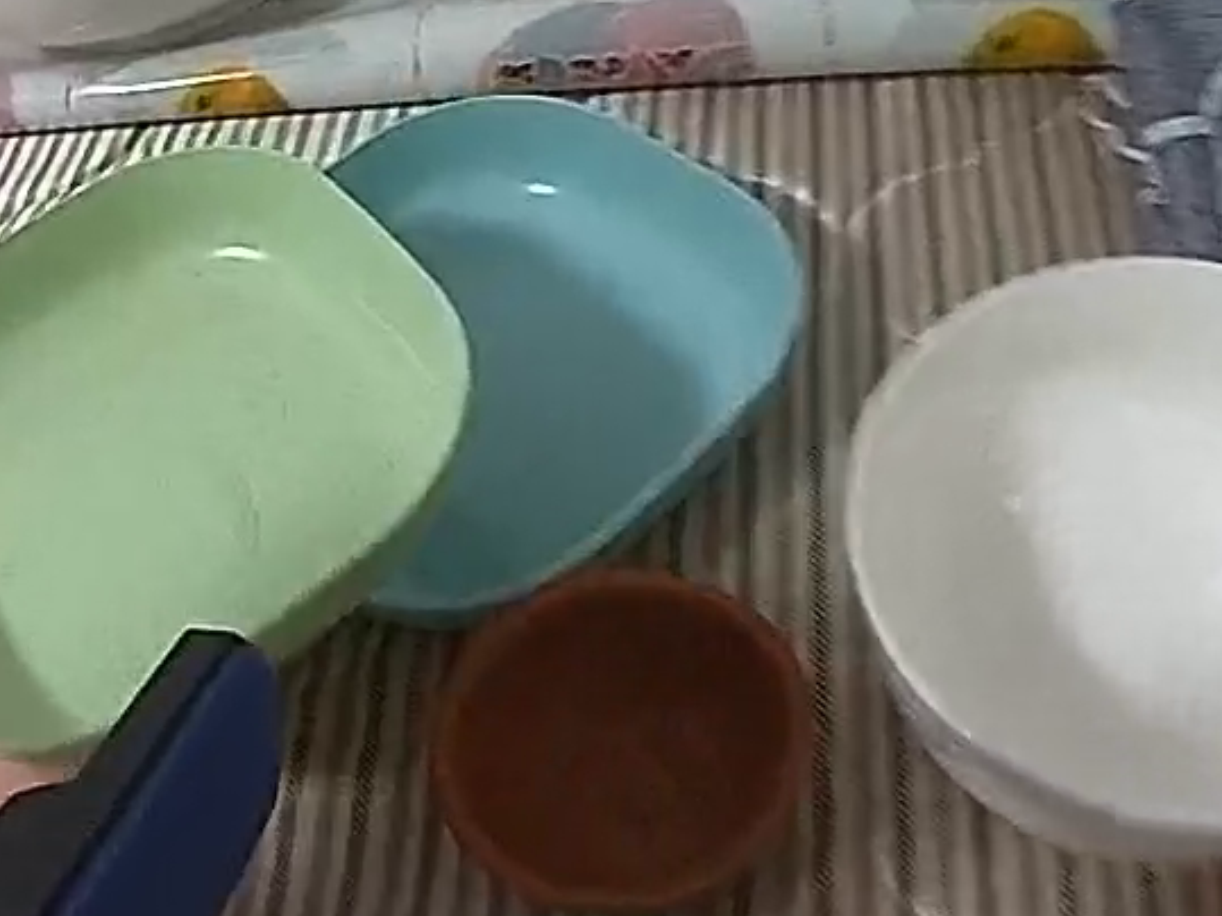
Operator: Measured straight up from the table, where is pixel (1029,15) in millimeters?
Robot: about 25 mm
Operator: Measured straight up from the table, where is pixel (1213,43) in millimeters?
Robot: about 58 mm
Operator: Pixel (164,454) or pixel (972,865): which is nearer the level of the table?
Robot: pixel (972,865)
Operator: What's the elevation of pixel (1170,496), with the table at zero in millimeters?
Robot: about 24 mm
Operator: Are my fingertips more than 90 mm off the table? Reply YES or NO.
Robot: YES
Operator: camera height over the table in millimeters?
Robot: about 263 mm
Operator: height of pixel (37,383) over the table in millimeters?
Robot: about 37 mm
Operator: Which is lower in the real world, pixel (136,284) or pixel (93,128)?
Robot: pixel (93,128)
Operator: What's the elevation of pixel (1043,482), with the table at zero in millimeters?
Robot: about 29 mm
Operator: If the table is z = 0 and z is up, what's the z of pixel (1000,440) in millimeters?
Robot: about 39 mm
